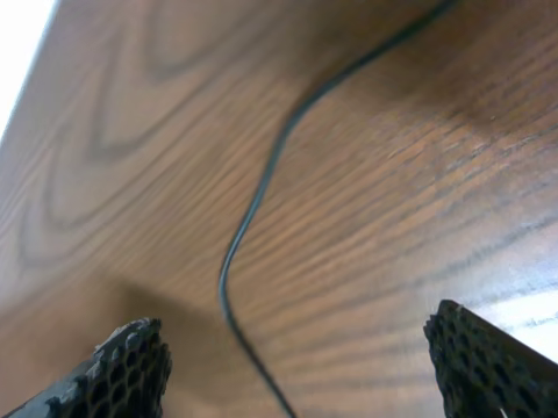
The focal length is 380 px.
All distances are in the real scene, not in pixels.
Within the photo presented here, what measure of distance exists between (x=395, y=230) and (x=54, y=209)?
0.298m

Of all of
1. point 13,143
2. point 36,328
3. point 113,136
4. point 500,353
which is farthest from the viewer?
point 36,328

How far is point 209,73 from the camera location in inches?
8.42

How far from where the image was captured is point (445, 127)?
157mm

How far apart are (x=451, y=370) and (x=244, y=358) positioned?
19.3 centimetres

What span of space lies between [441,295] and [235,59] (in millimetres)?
159

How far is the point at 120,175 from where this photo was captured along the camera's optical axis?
0.275 meters

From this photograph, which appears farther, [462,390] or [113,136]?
[113,136]

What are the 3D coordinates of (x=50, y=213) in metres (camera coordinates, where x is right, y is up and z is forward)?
(-0.205, -0.004, 0.338)

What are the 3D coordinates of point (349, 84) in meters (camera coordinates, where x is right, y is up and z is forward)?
(0.033, 0.058, 0.174)

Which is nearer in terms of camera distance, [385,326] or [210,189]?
[385,326]

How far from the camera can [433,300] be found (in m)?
0.177

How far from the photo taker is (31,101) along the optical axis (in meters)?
0.314

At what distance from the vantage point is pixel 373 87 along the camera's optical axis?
0.169 meters

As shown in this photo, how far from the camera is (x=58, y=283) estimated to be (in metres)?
0.360

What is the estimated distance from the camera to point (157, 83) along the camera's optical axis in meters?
0.236

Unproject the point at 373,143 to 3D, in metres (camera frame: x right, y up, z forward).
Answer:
(0.044, 0.030, 0.175)

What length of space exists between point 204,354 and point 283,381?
0.217 ft

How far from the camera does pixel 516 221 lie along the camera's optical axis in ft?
0.497

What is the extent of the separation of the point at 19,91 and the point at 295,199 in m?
0.277

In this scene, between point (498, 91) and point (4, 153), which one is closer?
point (498, 91)

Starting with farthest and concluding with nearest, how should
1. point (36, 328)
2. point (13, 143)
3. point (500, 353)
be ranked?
1. point (36, 328)
2. point (13, 143)
3. point (500, 353)

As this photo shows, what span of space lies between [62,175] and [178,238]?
13.5 cm
